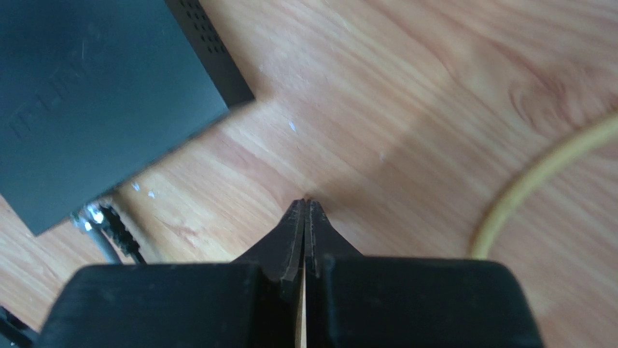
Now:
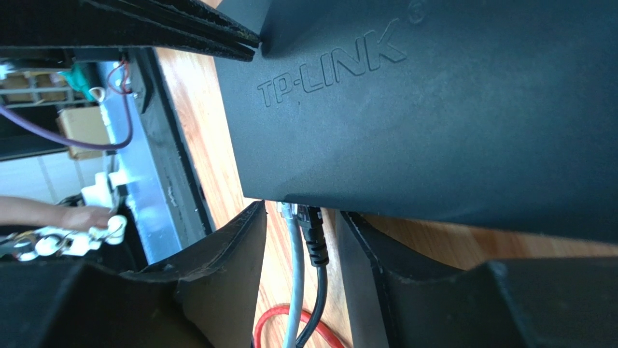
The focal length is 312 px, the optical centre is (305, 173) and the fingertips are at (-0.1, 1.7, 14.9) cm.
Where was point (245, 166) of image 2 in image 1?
[26, 207]
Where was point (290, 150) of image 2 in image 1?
[61, 162]
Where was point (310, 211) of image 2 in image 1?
[103, 211]
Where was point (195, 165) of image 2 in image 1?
out of view
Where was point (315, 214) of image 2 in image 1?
[109, 212]
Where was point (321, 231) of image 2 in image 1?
[121, 224]
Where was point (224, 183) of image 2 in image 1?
[25, 273]
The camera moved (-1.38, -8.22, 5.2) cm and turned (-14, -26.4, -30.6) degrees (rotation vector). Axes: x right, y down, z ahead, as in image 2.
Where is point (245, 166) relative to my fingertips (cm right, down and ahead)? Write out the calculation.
In image 1: (26, 207)
Lens distortion: small
With the camera's turn undone = (26, 207) rotated by (14, 26.4, 30.6) degrees = (242, 47)
Parallax in y = 47 − 166 = -119 px
Pixels from centre = 47 − 173 = -126 px
Depth = (focal length × move down − pixels from centre × move ahead) ÷ parallax = (312 × (-8.22) − (-126) × 5.2) ÷ (-119) = (-2564.64 − (-655.2)) ÷ (-119) = -1909.44 ÷ (-119) = 16.0 cm
Right of the camera = (x − centre x) × depth ÷ focal length = (245 − 305) × 16.0 ÷ 312 = -3.1 cm
Down from the camera = (y − centre y) × depth ÷ focal length = (166 − 173) × 16.0 ÷ 312 = -0.4 cm
From the fingertips = (right, down, depth) − fingertips = (-3.1, -0.4, 16.0) − (-0.1, 1.7, 14.9) = (-3.0, -2.1, 1.1) cm
Between the fingers? no
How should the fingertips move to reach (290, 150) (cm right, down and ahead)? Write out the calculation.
In image 1: (61, 162)
Lens distortion: small
With the camera's turn undone = (61, 162) rotated by (14, 26.4, 30.6) degrees = (278, 20)
Parallax in y = 20 − 150 = -130 px
Pixels from centre = 20 − 173 = -153 px
Depth = (focal length × move down − pixels from centre × move ahead) ÷ parallax = (312 × (-8.22) − (-153) × 5.2) ÷ (-130) = (-2564.64 − (-795.6)) ÷ (-130) = -1769.04 ÷ (-130) = 13.6 cm
Right of the camera = (x − centre x) × depth ÷ focal length = (290 − 305) × 13.6 ÷ 312 = -0.7 cm
Down from the camera = (y − centre y) × depth ÷ focal length = (150 − 173) × 13.6 ÷ 312 = -1.0 cm
From the fingertips = (right, down, depth) − fingertips = (-0.7, -1.0, 13.6) − (-0.1, 1.7, 14.9) = (-0.6, -2.7, -1.3) cm
Between the fingers? no
